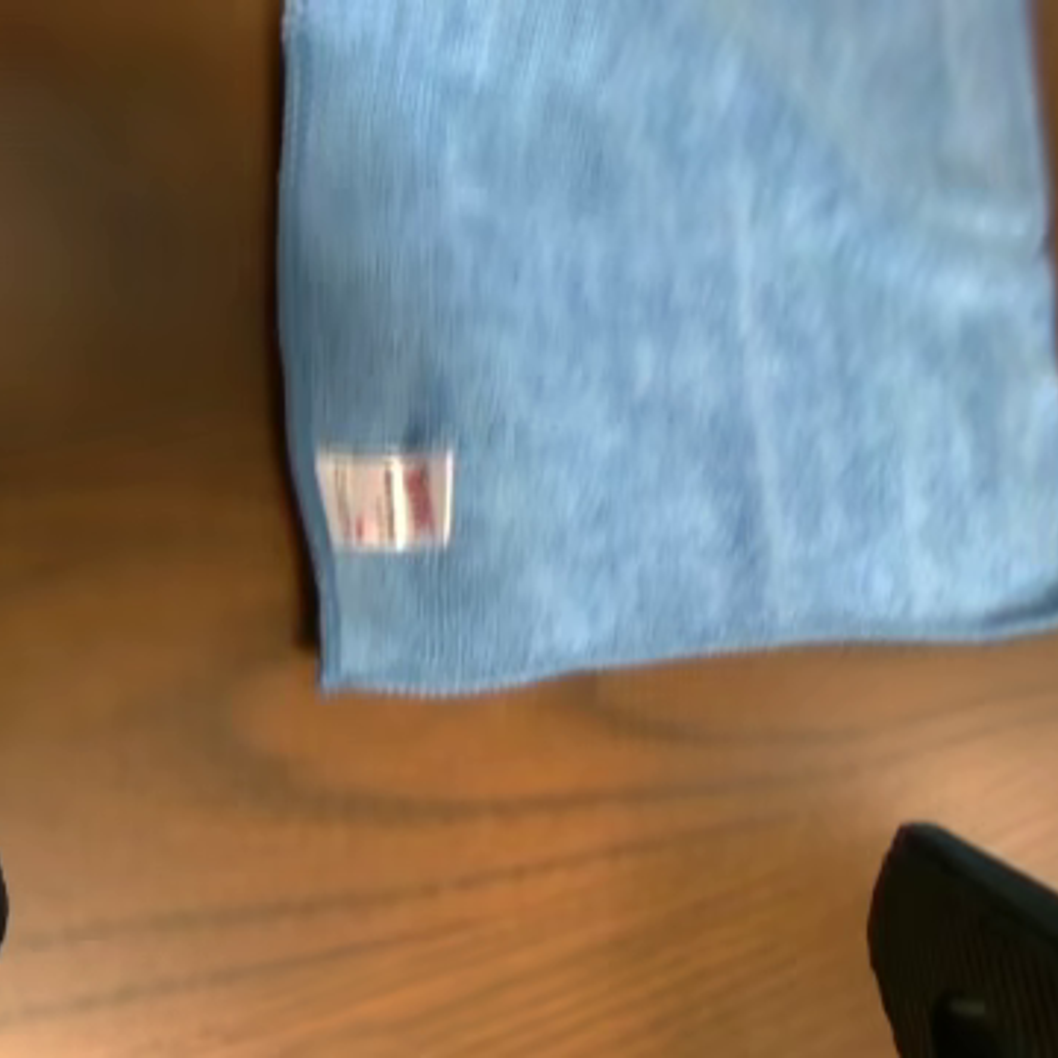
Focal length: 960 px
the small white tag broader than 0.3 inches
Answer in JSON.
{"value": true}
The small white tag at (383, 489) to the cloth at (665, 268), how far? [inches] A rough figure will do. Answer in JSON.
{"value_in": 4}
